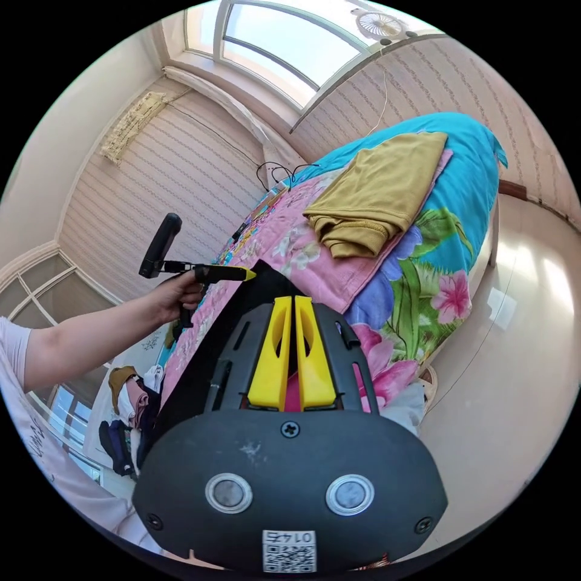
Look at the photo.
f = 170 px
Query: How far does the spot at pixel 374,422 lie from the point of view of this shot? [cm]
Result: 4.4
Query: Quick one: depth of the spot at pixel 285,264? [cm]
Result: 68.2
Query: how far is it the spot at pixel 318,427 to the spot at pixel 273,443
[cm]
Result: 1.6
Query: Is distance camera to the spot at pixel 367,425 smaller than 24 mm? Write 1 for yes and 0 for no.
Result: 0
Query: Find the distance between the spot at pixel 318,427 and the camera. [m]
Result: 0.046
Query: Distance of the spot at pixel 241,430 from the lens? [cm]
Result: 4.6
